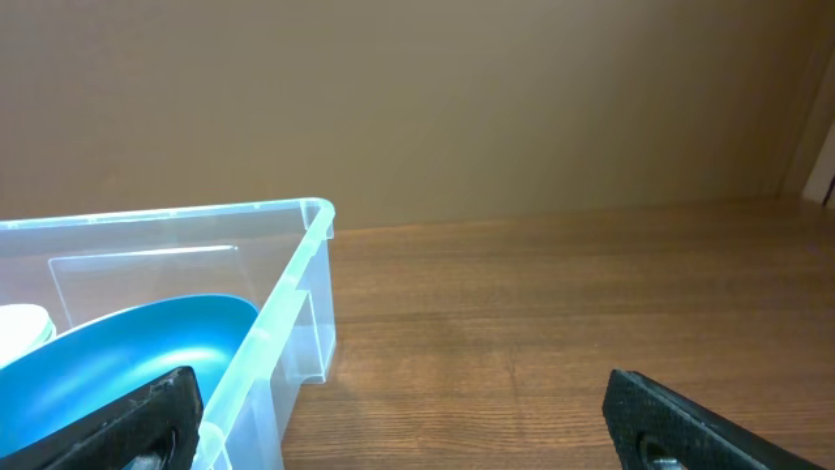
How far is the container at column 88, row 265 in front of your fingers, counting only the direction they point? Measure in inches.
11 inches
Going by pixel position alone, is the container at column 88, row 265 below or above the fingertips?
above
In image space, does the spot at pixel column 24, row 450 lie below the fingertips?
yes
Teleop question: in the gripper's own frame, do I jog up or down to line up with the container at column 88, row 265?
down
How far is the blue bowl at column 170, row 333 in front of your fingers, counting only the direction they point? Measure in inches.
8 inches
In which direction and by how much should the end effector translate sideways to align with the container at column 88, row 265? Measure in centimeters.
left: 32 centimeters
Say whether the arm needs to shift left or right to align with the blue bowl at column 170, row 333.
left
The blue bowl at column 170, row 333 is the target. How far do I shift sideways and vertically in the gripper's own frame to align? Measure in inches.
left: 8 inches and down: 6 inches
